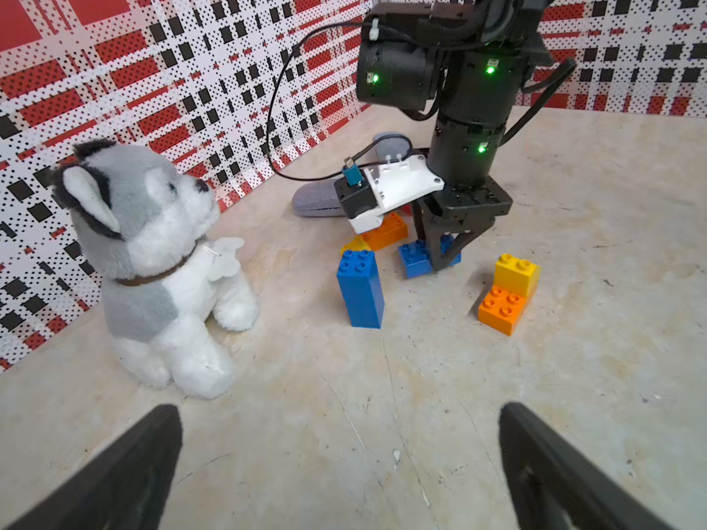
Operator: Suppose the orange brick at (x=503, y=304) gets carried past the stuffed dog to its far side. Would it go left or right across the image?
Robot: left
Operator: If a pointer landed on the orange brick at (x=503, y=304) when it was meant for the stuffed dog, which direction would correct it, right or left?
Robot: left
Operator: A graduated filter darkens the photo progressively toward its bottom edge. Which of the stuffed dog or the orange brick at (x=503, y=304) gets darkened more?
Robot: the orange brick
